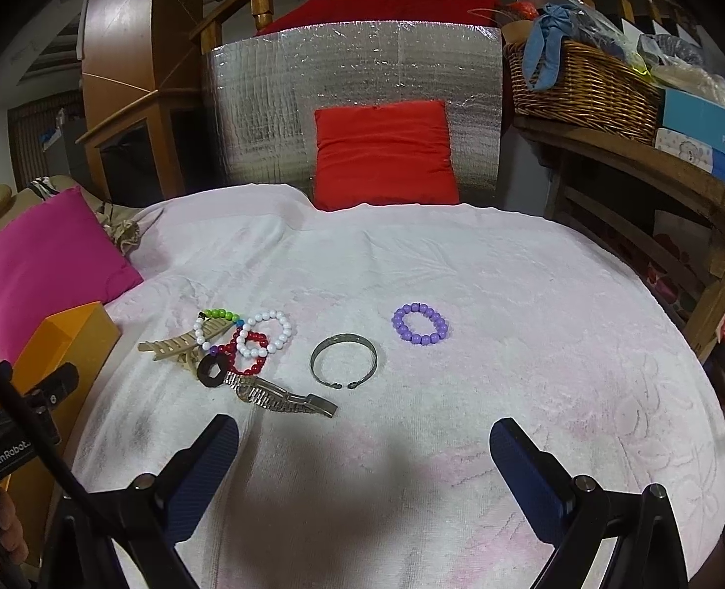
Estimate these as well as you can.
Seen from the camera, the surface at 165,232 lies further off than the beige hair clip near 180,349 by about 12 in.
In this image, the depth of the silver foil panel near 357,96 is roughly 33 in.
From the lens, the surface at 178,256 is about 23 in away.
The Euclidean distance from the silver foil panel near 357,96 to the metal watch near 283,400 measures 37 in.
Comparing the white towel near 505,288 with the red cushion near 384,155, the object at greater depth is the red cushion.
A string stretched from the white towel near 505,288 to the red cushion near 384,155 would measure 23 in.
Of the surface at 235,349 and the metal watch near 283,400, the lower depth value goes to the metal watch near 283,400.
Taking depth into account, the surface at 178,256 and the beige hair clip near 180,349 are 16 in apart.
